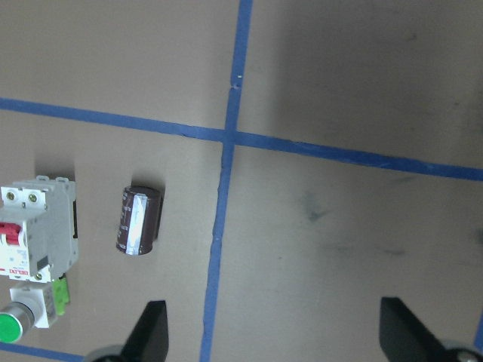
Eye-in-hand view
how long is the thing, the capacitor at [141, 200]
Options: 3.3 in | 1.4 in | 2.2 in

2.2 in

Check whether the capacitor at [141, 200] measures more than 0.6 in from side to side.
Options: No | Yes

Yes

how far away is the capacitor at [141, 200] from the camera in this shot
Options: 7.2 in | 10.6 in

10.6 in

